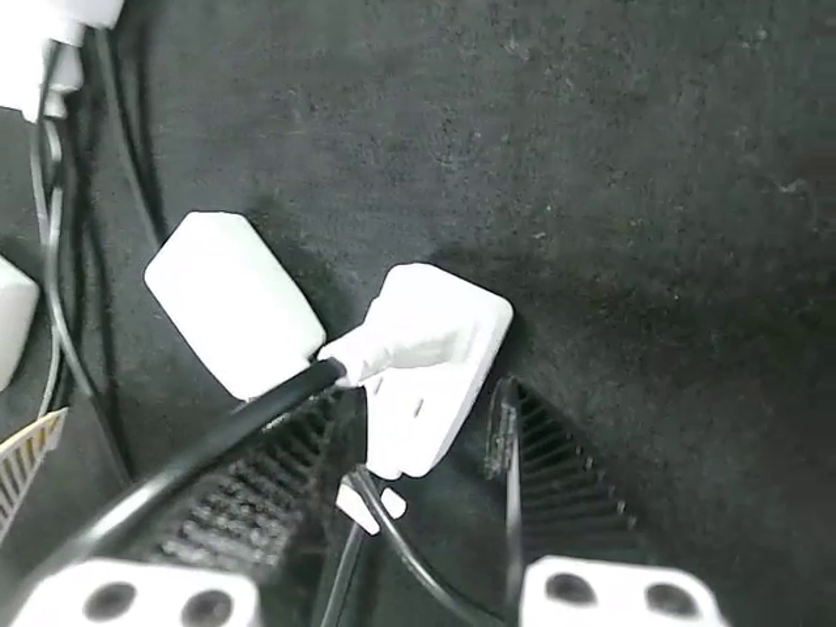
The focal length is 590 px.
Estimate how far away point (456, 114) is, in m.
0.160
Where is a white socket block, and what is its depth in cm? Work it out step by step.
Pixel: (239, 310)
Opposite edges: (184, 338), (280, 266)
Apparent size = √((280 - 184)² + (338 - 266)²) = 120 px
True size ≈ 3.5 cm
Depth = focal length · true size / apparent size = 590 · 3.5 / 120 = 17.2 cm
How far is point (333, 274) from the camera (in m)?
0.181
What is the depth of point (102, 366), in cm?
22.4
